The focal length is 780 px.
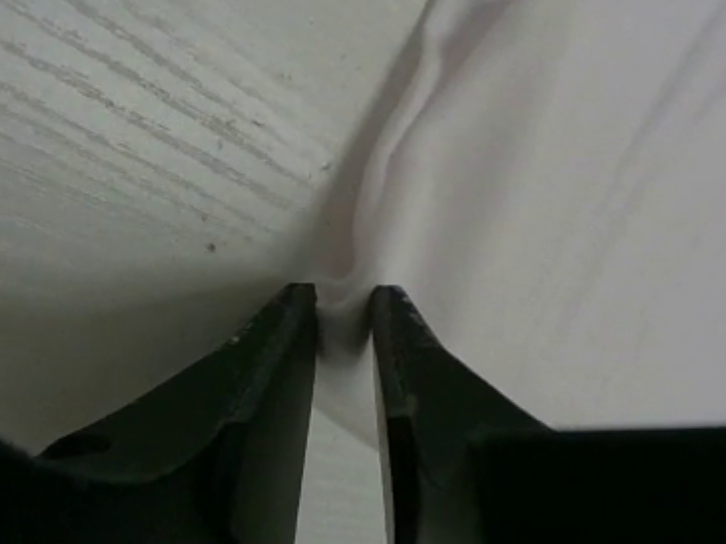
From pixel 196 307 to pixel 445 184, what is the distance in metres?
0.065

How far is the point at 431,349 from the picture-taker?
0.106 metres

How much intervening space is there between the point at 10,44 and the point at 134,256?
38 millimetres

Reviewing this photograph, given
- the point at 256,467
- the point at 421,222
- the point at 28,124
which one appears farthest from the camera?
the point at 421,222

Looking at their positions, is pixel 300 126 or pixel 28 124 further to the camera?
pixel 300 126

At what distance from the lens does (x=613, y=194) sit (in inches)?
8.67

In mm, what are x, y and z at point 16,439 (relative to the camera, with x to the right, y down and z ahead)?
(-54, 26, 124)

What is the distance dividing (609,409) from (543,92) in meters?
0.108

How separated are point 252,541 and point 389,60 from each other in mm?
103

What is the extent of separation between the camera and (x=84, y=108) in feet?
0.389

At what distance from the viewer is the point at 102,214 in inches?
4.89

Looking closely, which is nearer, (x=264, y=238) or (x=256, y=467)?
(x=256, y=467)

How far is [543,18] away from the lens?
0.604 ft

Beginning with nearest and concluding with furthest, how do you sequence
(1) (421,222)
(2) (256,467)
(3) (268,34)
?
(2) (256,467)
(3) (268,34)
(1) (421,222)

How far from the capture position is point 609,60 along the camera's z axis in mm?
208

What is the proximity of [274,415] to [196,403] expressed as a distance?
0.040ft

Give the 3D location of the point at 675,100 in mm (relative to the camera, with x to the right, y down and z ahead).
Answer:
(95, -52, 233)

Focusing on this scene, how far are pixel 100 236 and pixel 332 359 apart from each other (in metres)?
0.058

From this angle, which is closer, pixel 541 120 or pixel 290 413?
pixel 290 413

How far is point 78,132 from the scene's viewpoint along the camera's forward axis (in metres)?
0.119

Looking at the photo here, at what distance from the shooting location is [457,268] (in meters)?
0.184

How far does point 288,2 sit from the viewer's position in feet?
0.452

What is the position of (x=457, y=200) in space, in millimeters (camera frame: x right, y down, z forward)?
(22, -17, 179)
